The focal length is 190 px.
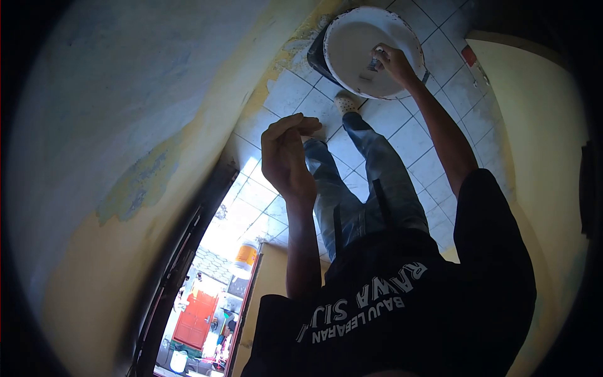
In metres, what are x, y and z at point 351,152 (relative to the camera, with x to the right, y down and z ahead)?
(0.367, -0.264, 1.329)

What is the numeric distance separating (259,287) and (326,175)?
58.00 inches

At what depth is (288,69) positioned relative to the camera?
1.02 m

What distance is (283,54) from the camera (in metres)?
0.96

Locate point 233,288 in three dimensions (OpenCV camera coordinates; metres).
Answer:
(-1.021, 1.496, 2.517)

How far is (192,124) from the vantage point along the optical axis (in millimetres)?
563

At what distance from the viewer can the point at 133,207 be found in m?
0.39

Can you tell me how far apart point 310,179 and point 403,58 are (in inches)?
16.34

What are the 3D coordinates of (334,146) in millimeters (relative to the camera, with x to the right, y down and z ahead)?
(245, -310, 1345)

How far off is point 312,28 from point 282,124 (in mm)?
1084

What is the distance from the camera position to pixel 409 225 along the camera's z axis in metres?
0.42

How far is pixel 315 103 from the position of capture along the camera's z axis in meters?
1.16

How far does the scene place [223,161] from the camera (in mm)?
1512

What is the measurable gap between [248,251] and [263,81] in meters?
2.02

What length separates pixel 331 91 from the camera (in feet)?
3.54

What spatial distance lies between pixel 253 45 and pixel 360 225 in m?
0.73

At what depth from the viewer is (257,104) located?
120.7cm
